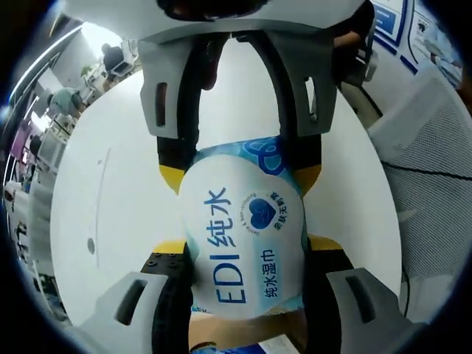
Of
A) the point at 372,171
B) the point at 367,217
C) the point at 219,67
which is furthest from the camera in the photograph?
the point at 219,67

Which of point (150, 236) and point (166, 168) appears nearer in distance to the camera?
point (166, 168)

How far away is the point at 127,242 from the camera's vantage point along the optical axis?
18.9 centimetres

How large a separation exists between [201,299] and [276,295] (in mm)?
47

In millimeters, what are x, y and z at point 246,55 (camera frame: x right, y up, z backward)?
(12, 329, -359)

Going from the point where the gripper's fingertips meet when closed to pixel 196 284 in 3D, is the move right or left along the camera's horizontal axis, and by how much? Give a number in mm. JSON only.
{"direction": "left", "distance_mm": 26}

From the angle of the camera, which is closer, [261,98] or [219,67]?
[261,98]

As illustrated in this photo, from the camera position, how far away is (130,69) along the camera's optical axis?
1910 millimetres

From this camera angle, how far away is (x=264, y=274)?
0.073 meters

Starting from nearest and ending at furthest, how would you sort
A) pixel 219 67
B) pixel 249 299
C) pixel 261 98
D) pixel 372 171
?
pixel 249 299, pixel 372 171, pixel 261 98, pixel 219 67

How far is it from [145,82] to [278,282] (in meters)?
0.134

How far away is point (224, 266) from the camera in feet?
0.253

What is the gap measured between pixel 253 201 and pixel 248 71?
34.1 centimetres

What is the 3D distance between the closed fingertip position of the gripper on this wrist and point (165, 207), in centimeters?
13.9

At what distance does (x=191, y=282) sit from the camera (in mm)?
75

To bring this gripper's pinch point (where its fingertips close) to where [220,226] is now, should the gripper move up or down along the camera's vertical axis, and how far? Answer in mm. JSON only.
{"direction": "up", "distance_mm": 19}

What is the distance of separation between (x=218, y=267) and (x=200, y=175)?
2.25 inches

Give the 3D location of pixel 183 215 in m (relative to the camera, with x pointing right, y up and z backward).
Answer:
(-0.038, -0.029, -0.093)

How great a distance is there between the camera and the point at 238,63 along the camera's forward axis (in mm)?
343

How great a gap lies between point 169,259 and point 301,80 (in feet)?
0.377

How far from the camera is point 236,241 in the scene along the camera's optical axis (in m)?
0.080

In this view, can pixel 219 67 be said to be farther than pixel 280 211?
Yes

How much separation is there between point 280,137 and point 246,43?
1.722ft

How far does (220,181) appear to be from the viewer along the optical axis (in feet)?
0.302

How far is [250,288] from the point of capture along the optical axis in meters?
0.071

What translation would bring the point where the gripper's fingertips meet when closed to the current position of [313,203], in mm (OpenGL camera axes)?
(94, 9, -60)

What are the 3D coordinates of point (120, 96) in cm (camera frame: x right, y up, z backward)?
(-46.3, 28.1, -40.7)
